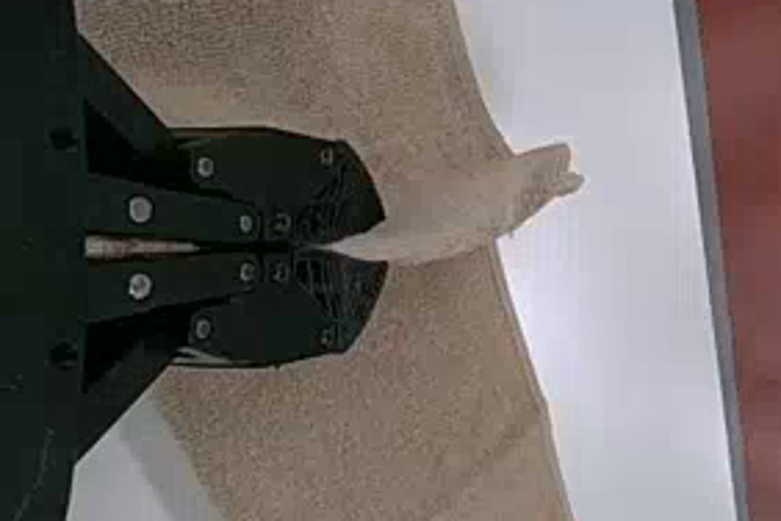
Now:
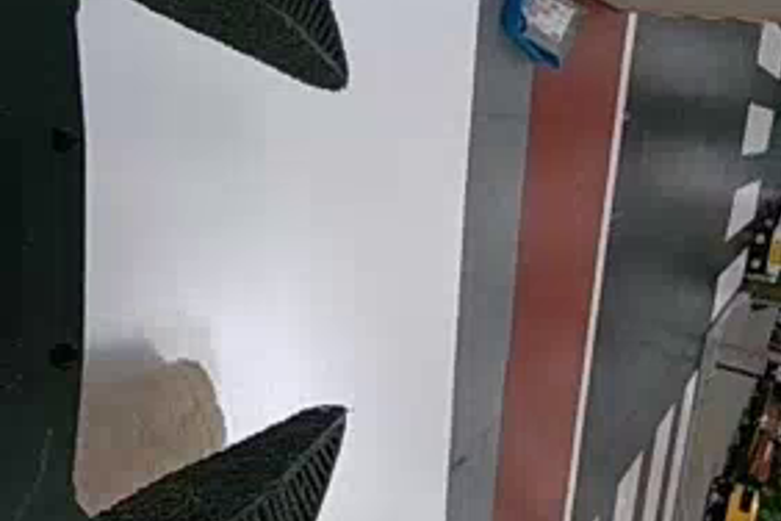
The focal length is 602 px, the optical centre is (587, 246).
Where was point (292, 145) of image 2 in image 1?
out of view
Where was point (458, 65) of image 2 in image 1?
out of view
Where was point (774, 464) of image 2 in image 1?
out of view
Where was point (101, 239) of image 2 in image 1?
out of view
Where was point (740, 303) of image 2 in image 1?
out of view
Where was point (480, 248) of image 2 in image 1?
hidden
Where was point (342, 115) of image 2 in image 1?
out of view
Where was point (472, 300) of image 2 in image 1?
hidden
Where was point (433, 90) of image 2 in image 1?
out of view
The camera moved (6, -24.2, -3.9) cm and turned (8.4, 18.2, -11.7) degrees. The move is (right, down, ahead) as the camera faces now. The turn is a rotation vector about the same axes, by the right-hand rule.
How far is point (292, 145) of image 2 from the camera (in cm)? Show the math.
Match in image 1: out of view, so can't triangulate
Estimated depth: about 32.2 cm
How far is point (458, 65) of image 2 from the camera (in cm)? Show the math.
Match in image 1: out of view, so can't triangulate
Estimated depth: about 43.2 cm
